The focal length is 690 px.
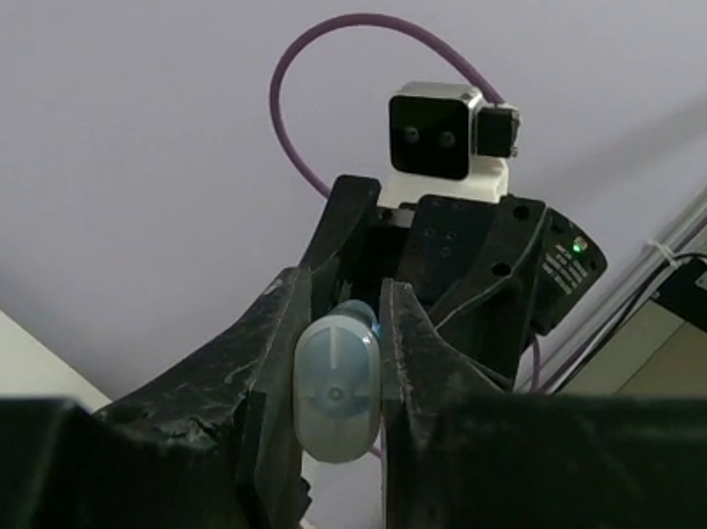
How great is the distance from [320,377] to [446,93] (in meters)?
0.237

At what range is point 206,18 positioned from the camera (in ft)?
2.414

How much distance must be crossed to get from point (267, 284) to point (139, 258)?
14.6 centimetres

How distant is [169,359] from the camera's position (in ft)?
2.657

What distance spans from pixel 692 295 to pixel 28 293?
30.45 inches

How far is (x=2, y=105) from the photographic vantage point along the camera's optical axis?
2.421 ft

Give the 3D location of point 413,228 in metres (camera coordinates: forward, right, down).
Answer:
(0.310, 0.027, -0.017)

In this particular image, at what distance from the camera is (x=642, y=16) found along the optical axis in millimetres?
755

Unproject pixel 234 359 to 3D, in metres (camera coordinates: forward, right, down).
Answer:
(0.097, -0.016, 0.013)

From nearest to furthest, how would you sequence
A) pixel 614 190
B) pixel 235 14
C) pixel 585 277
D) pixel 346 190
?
pixel 346 190, pixel 585 277, pixel 235 14, pixel 614 190

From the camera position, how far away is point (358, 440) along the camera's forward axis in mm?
114

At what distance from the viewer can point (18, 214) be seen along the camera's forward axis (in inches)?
30.01

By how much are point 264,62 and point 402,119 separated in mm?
463

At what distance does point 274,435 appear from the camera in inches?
3.87

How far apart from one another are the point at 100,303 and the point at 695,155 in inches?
27.98

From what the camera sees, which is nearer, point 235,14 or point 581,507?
point 581,507

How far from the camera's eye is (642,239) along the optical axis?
81.2 cm

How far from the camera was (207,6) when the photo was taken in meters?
0.733

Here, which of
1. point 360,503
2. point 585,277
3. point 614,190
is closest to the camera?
point 585,277

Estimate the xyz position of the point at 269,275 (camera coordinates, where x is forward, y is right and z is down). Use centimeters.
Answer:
(80.0, -9.6, 1.2)

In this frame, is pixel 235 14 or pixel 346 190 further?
pixel 235 14

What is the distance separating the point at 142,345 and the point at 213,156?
0.232m
